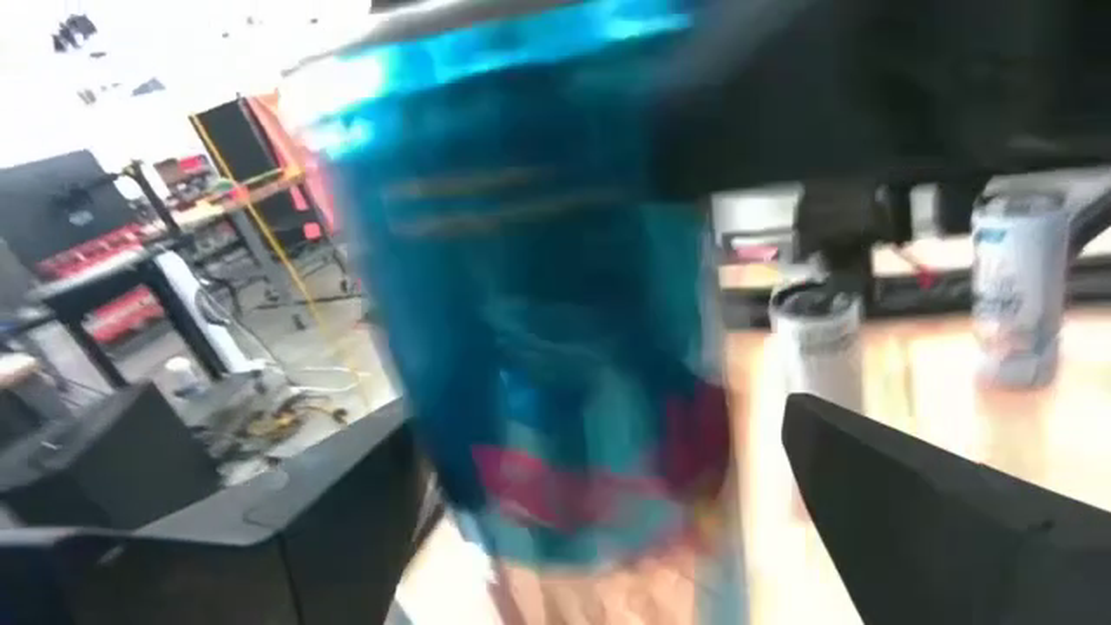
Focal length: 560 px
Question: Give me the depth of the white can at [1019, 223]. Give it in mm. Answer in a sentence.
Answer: The white can at [1019, 223] sits 406mm from the camera.

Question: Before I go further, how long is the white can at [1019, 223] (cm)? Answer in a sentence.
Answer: The length of the white can at [1019, 223] is about 15.9cm.

